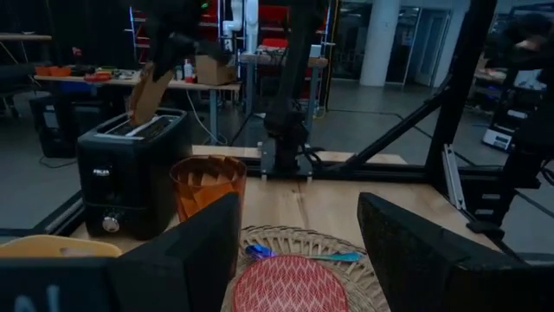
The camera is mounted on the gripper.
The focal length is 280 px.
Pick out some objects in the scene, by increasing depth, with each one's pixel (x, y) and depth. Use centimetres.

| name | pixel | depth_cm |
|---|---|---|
| red patterned plate | [279, 283] | 31.2 |
| amber plastic cup | [198, 181] | 37.1 |
| woven placemat | [363, 290] | 38.0 |
| black toaster | [126, 184] | 41.7 |
| teal utensil | [349, 256] | 43.6 |
| white bottle | [188, 68] | 268.5 |

